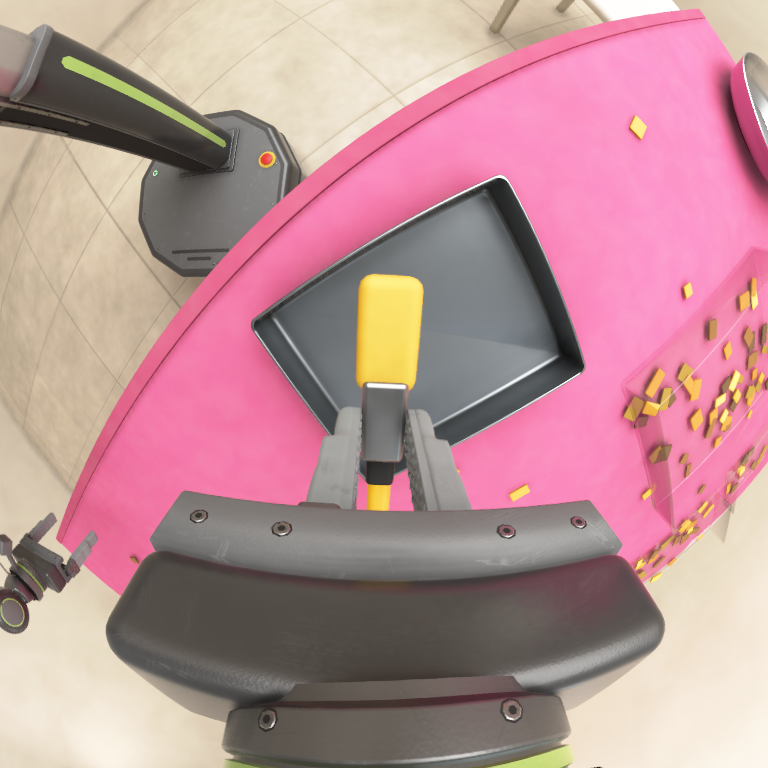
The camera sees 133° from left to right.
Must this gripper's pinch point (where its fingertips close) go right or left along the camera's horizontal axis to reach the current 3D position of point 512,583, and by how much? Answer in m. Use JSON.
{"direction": "right", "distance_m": 0.025}

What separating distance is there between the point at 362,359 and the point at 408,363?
2.1cm

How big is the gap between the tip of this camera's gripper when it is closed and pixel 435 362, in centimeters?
24.2

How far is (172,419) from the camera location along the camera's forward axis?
16.69 inches

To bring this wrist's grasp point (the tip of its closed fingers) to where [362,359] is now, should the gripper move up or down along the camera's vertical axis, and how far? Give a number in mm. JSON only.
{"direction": "up", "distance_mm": 32}

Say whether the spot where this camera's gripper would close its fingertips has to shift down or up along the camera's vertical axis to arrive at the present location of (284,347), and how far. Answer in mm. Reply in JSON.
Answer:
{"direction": "up", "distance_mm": 63}

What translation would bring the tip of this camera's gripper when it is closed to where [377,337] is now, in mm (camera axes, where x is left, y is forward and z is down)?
(3, -17, -41)

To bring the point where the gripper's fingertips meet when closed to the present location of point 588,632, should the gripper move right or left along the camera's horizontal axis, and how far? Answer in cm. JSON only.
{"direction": "right", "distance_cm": 3.7}

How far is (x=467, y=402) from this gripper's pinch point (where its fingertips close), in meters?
0.272

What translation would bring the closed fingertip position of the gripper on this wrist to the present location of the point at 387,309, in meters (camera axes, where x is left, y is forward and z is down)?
(-0.002, -0.022, -0.053)

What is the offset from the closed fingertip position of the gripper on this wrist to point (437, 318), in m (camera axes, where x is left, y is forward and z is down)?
(-0.062, 0.209, -0.096)

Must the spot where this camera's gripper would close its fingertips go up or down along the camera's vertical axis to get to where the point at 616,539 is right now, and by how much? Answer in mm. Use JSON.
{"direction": "down", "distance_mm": 17}

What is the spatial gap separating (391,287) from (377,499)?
12.2 cm

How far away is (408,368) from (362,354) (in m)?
0.022

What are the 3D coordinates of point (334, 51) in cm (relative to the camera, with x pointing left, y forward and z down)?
(17.5, 73.6, -117.8)

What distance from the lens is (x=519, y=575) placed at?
0.179ft

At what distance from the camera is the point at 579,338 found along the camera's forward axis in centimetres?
38.4

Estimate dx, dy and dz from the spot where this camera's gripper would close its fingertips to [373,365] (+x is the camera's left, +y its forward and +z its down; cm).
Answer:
(0.4, -1.2, -2.9)

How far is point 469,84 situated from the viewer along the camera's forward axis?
0.261 m

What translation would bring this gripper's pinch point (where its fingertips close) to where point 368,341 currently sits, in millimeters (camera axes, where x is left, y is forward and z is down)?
(7, -16, -40)
